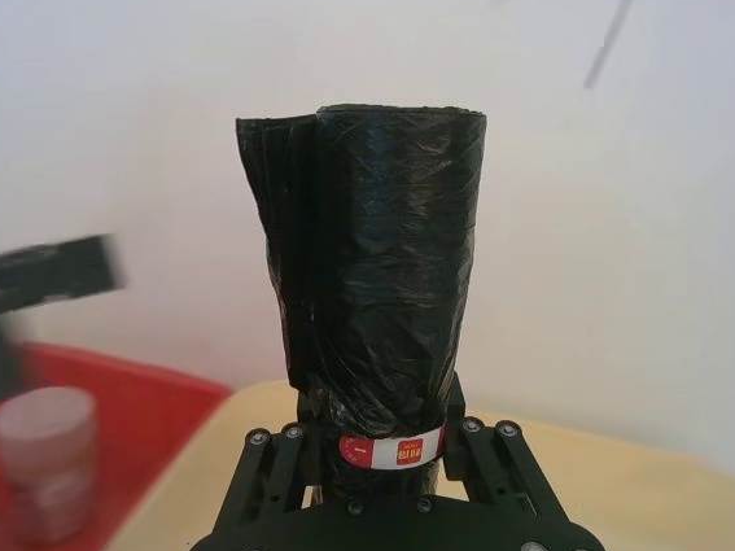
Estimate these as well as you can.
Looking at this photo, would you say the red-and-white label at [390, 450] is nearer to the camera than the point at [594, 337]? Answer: Yes.
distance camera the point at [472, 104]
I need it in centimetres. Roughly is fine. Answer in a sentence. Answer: The z-distance from the camera to the point at [472, 104] is 36 cm.
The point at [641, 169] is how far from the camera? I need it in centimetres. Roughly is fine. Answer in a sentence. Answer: The z-distance from the camera to the point at [641, 169] is 36 cm.
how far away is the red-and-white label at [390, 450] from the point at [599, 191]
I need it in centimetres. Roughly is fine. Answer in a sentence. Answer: A straight line from the point at [599, 191] to the red-and-white label at [390, 450] would be 30 cm long.
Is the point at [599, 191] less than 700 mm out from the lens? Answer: Yes.
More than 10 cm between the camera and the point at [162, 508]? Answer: Yes.
